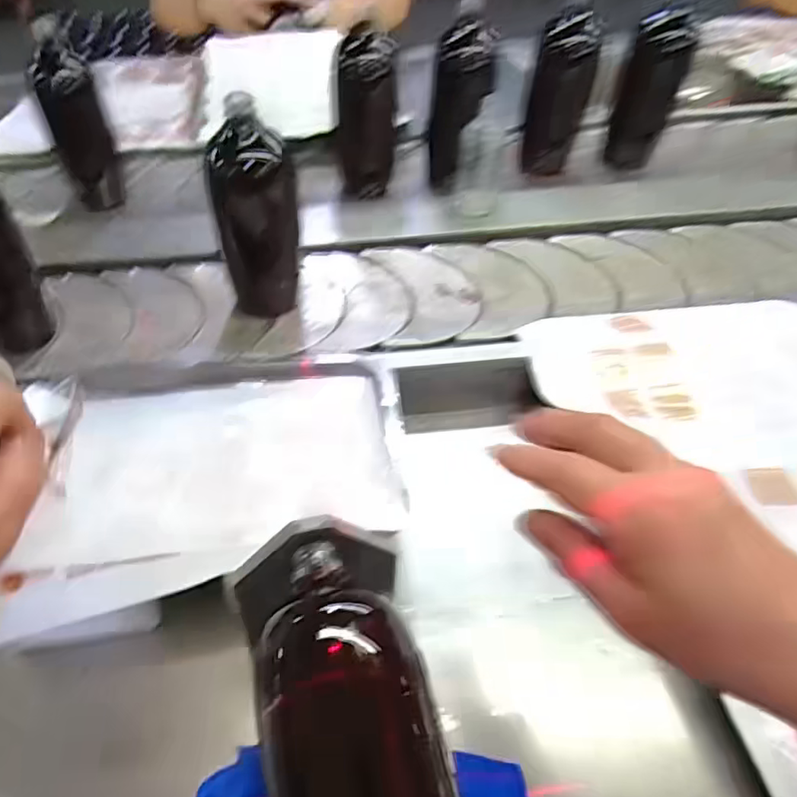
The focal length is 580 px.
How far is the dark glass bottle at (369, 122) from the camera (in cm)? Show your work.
Opposite edges: (366, 23), (366, 199)
Actual size ≈ 22.0 cm
Apparent size = 199 - 23 = 176 px
Distance from the camera = focal length * actual size / apparent size = 580 * 22.0 / 176 = 72.5 cm
